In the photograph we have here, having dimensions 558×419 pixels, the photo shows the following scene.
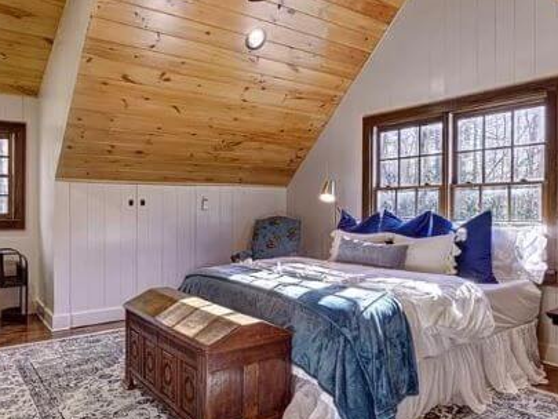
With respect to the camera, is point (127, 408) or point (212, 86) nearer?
point (127, 408)

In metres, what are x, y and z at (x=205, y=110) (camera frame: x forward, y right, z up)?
(4.66, -0.69, 0.94)

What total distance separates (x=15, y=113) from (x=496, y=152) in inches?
195

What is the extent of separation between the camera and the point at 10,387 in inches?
128

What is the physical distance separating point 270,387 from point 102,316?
3.06 metres

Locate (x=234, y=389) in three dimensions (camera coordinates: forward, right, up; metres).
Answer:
(2.40, -0.21, -0.88)

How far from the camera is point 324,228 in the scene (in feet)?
18.3

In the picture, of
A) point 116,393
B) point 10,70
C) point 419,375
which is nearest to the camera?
point 419,375

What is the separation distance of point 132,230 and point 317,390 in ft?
11.1

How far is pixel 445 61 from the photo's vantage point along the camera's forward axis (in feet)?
13.9

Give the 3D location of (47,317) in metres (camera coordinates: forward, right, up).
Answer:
(4.95, -2.28, -1.07)

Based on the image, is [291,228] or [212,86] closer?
[212,86]

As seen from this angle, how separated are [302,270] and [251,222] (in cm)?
262

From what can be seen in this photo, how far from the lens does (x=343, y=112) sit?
17.4ft

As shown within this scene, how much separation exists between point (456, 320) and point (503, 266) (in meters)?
1.11

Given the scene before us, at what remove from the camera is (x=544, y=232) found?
3575mm

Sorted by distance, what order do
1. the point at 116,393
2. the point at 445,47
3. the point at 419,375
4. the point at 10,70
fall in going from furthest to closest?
the point at 10,70 → the point at 445,47 → the point at 116,393 → the point at 419,375

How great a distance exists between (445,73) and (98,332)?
12.9 ft

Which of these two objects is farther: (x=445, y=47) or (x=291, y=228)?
(x=291, y=228)

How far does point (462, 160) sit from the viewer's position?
4195mm

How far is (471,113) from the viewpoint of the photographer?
4092mm

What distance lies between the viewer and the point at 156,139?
4.78 metres

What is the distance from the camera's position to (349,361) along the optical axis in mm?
2279
